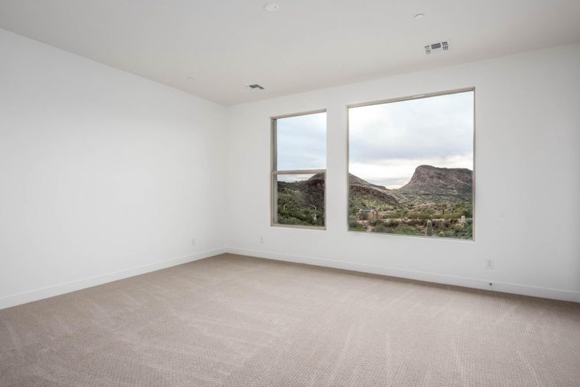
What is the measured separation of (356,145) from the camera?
16.5 ft

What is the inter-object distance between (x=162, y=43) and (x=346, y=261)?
3853 millimetres

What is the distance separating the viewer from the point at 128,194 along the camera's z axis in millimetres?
4479

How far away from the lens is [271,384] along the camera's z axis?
2.04m

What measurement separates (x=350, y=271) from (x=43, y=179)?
4.17 meters

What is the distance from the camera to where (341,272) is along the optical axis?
4.81 metres

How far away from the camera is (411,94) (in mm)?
4480

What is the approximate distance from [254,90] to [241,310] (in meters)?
3.52

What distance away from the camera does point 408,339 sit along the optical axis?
267 centimetres

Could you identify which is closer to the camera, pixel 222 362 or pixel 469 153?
pixel 222 362

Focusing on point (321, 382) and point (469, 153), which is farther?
point (469, 153)

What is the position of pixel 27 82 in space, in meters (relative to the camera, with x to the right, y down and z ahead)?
(-2.87, -1.21, 3.41)

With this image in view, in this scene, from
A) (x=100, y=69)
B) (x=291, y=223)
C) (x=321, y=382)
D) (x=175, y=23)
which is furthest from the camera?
(x=291, y=223)

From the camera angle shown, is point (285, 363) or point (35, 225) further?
point (35, 225)

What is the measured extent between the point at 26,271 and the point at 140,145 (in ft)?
6.90

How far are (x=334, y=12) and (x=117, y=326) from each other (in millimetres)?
3500

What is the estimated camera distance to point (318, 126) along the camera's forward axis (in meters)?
5.37

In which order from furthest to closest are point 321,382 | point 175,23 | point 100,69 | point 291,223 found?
point 291,223 > point 100,69 > point 175,23 > point 321,382

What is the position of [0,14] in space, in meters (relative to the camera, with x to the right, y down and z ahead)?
(-2.71, -1.68, 2.91)

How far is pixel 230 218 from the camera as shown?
243 inches

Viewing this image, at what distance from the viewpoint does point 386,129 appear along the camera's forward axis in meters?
4.82

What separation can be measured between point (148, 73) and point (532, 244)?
5400 millimetres

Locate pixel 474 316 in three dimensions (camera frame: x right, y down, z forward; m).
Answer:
(1.81, 1.20, 3.17)
